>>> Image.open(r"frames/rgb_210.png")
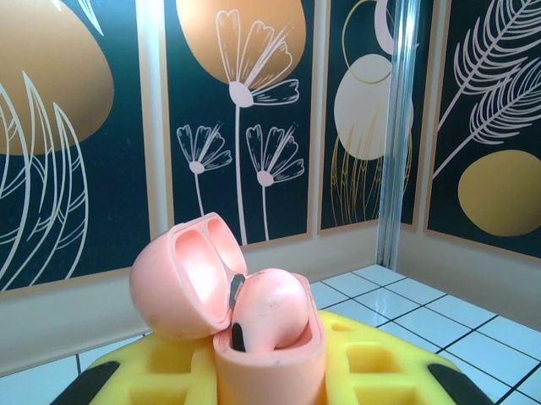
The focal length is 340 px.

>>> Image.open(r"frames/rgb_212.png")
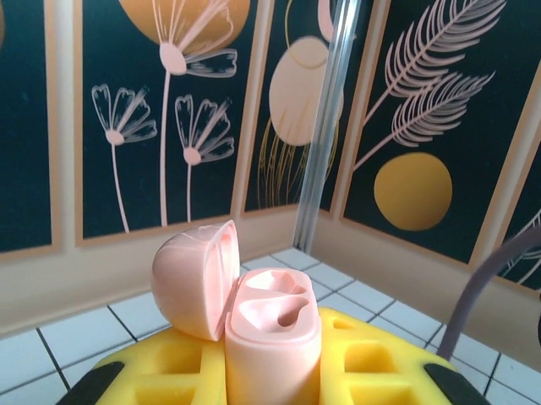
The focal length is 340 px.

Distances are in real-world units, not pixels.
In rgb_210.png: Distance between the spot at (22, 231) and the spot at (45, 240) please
~0.032 m
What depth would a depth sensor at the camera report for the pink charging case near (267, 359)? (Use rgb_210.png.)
~0.057 m
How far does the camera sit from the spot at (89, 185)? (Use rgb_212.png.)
~0.512 m
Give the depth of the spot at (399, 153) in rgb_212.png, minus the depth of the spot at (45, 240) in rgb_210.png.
0.273 m
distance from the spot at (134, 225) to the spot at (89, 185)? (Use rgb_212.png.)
~0.108 m
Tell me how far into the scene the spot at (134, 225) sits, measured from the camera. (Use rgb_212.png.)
~0.587 m
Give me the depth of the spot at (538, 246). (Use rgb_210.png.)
~0.643 m
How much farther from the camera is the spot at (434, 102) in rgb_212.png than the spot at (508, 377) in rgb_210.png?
0.231 m
